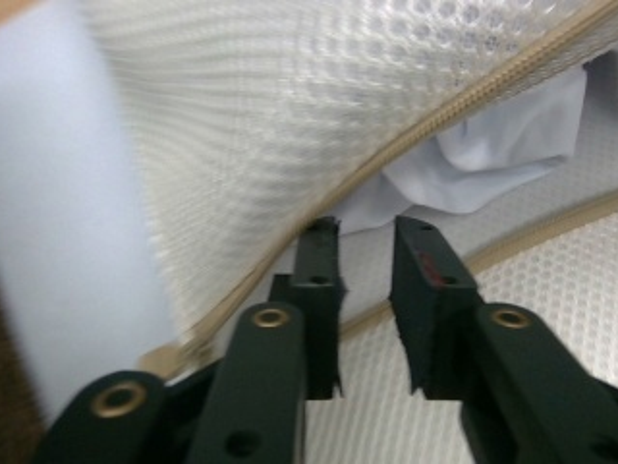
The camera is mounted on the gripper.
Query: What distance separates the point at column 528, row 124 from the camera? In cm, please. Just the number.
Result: 16.2
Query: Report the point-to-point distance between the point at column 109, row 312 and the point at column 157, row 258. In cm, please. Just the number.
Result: 2.9
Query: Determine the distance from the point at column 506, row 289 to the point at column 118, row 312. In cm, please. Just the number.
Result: 15.2
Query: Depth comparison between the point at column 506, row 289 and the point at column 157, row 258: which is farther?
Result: point at column 157, row 258
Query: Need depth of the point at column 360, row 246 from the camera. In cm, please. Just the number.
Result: 16.7
